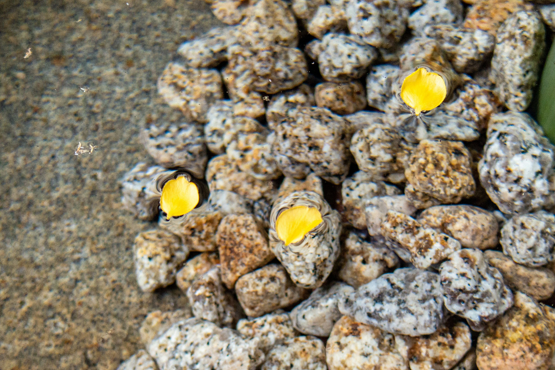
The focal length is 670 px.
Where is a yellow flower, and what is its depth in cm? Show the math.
Location: (423, 90)
Endpoints: (402, 98), (445, 82)
Apparent size = √((445 - 402)² + (98 - 82)²) = 46 px
True size ≈ 2.4 cm
Distance from the camera = focal length × true size / apparent size = 670 × 2.4 / 46 = 35.0 cm
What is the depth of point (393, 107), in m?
0.371
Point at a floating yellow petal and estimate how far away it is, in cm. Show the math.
Location: (296, 223)
Endpoints: (277, 234), (319, 211)
Apparent size = √((319 - 277)² + (234 - 211)²) = 48 px
True size ≈ 2.4 cm
Distance from the camera = focal length × true size / apparent size = 670 × 2.4 / 48 = 33.5 cm
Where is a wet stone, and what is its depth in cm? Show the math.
Location: (206, 357)
Endpoints: (148, 348), (258, 365)
Apparent size = √((258 - 148)² + (365 - 348)²) = 111 px
True size ≈ 5.5 cm
Distance from the camera = focal length × true size / apparent size = 670 × 5.5 / 111 = 33.2 cm
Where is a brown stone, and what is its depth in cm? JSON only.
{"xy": [518, 344], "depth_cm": 29.9}
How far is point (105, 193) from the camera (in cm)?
39.5
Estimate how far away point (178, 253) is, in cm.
37.3
